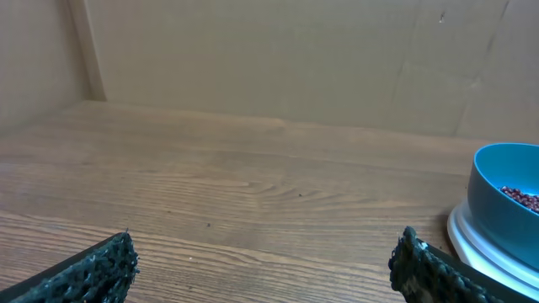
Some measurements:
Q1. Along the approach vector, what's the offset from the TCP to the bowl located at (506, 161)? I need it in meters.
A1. about 0.220 meters

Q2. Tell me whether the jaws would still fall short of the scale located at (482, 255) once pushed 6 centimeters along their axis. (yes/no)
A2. yes

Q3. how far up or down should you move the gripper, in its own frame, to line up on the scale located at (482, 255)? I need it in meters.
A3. 0.139 meters down

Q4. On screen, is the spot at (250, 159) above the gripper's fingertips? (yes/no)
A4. yes

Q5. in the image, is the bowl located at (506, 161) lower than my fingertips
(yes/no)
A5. no

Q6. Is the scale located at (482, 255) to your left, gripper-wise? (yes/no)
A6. no

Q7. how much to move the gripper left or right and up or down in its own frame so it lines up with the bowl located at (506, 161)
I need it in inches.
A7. 11.3 inches right and 3.2 inches down

